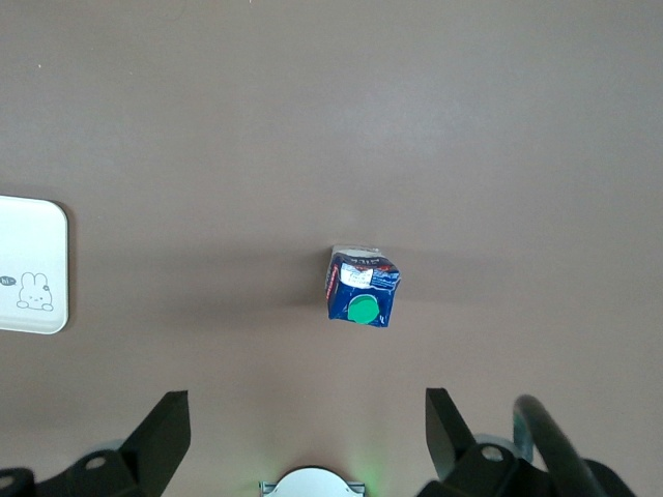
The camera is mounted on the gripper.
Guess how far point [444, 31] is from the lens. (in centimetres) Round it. 57 centimetres.
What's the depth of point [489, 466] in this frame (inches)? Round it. I'd say 4 inches.
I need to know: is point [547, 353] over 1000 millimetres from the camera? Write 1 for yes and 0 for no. 0
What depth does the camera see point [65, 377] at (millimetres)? Depth: 679 millimetres.
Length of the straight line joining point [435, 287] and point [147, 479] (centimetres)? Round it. It's about 56 centimetres.
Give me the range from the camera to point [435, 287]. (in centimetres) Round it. I'd say 64 centimetres.
